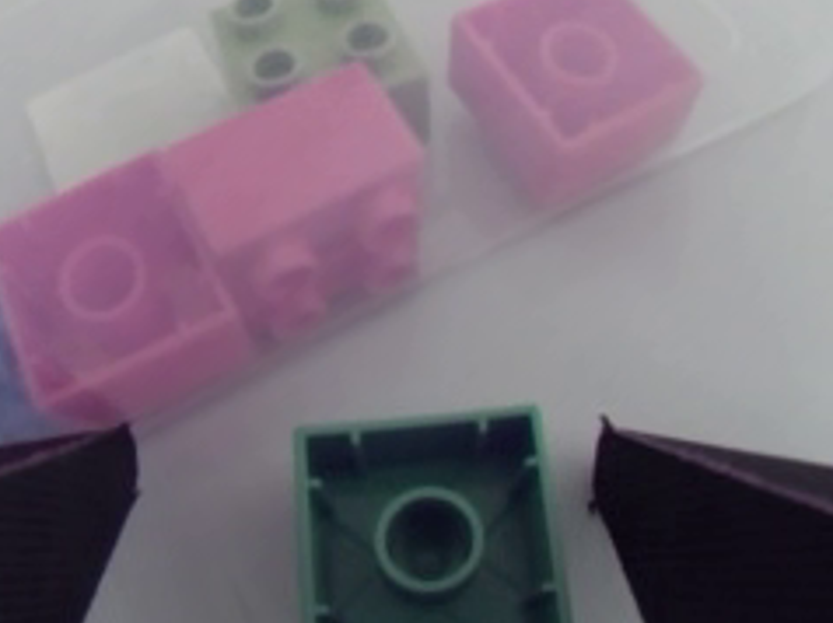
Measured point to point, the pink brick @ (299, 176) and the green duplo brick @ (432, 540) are 0.051 m apart.
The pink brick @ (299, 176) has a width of 0.033 m.
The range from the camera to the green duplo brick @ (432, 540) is 0.093 m.
